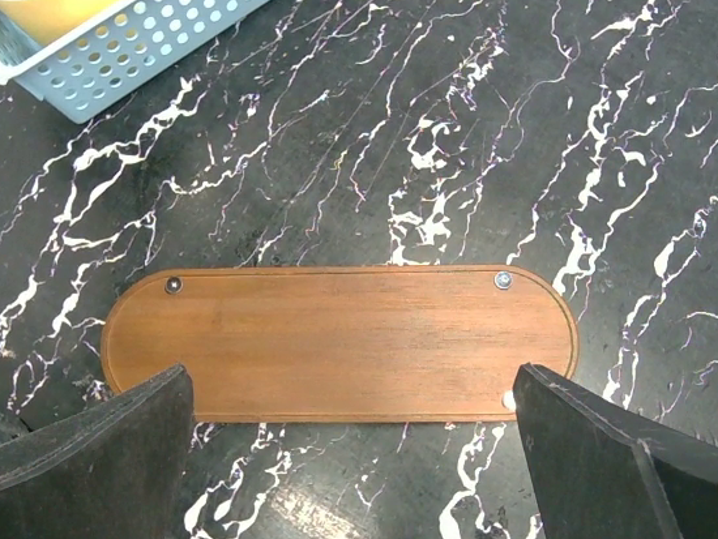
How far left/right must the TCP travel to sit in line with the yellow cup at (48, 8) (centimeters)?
left 18.6
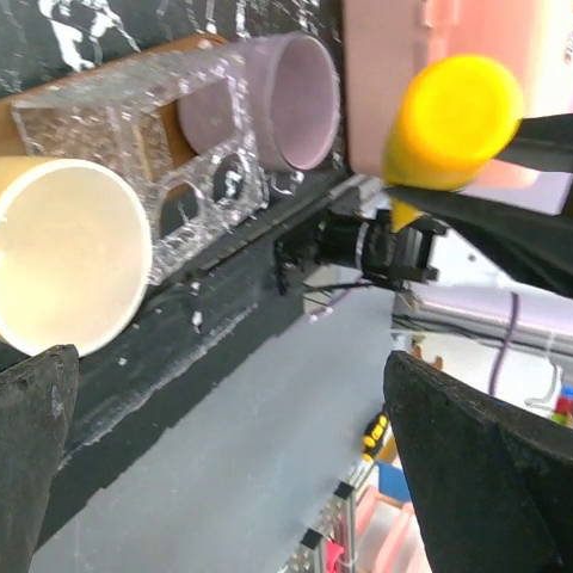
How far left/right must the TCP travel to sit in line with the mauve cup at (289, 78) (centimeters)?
right 4.2
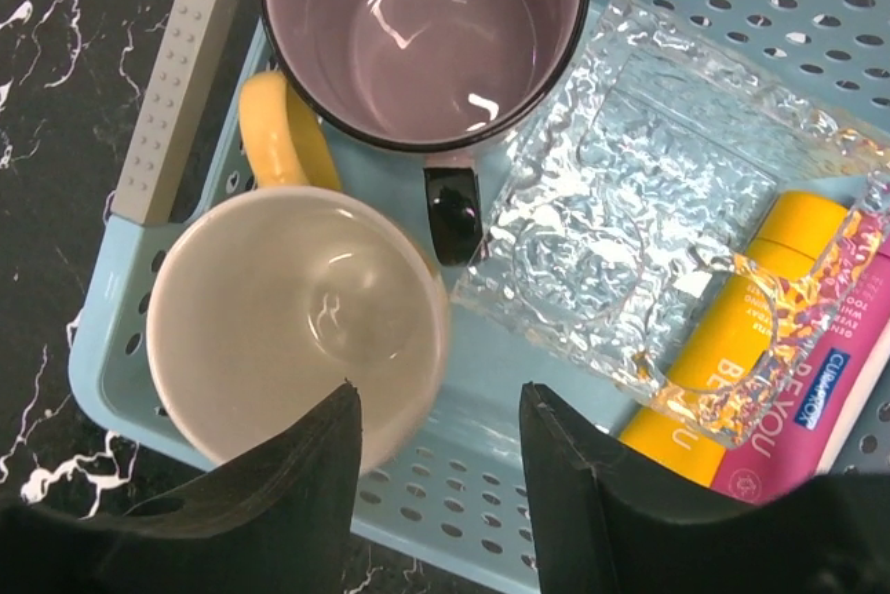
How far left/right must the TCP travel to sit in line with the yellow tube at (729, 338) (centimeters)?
right 11.2
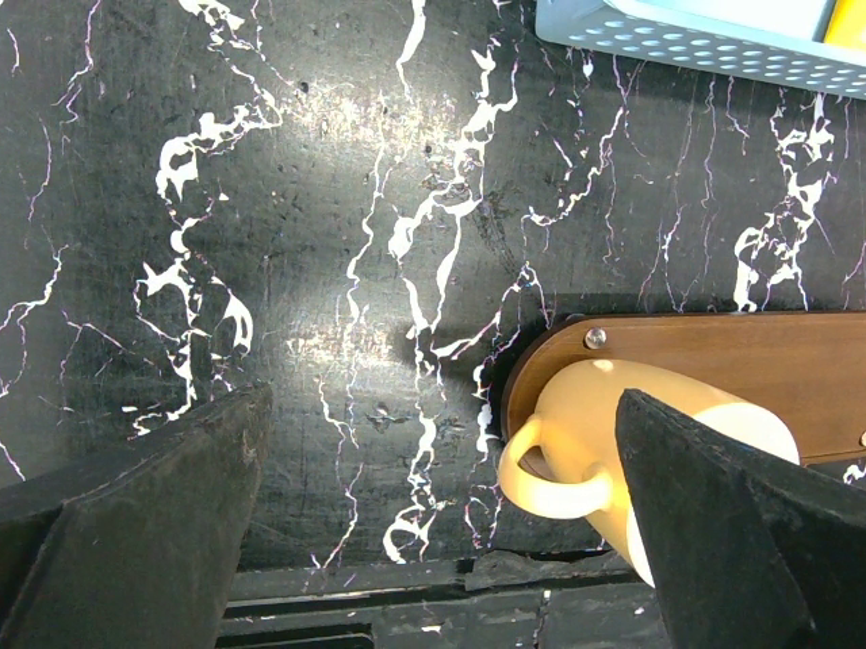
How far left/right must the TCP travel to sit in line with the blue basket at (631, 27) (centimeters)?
right 7.8
